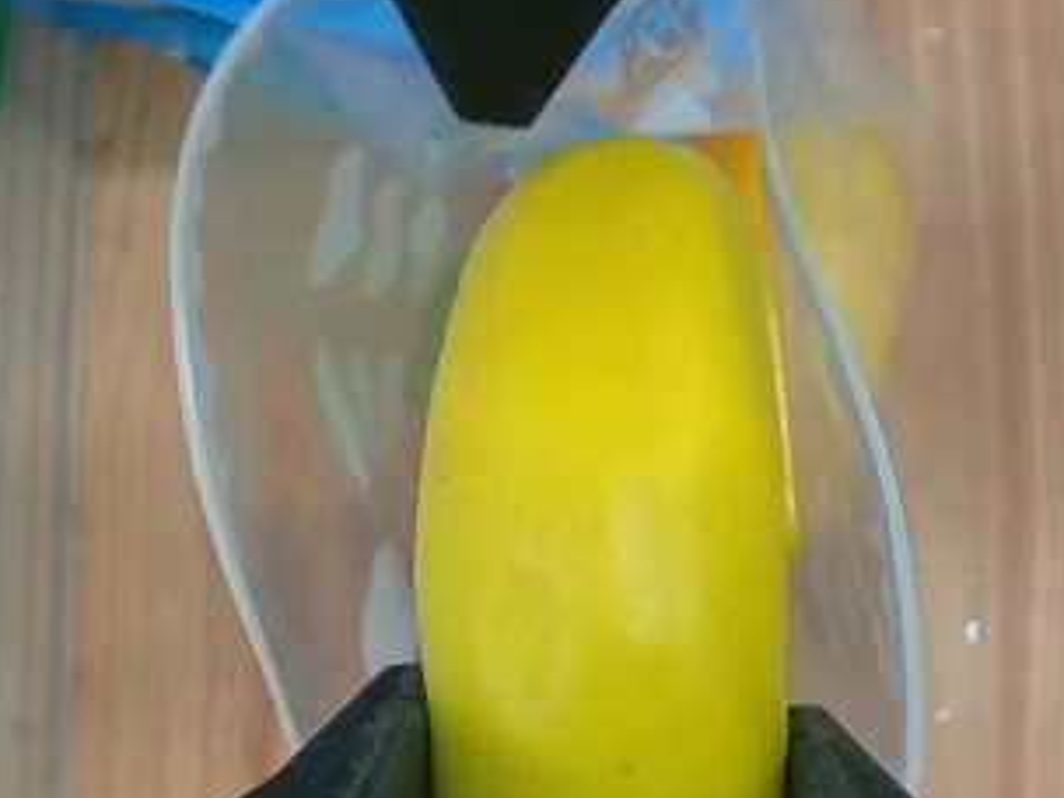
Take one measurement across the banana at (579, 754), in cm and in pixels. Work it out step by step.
Actual span ≈ 3.2 cm
Edge pixels: (435, 754), (782, 754)
Apparent span = 782 - 435 = 347 px
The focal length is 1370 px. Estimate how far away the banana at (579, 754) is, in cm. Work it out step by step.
Distance = focal length × actual span / apparent span = 1370 × 3.2 / 347 = 12.6 cm
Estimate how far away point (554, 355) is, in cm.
12.6
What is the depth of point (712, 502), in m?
0.122
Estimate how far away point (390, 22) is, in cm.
19.6
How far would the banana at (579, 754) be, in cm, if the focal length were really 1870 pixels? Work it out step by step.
Distance = focal length × actual span / apparent span = 1870 × 3.2 / 347 = 17.2 cm
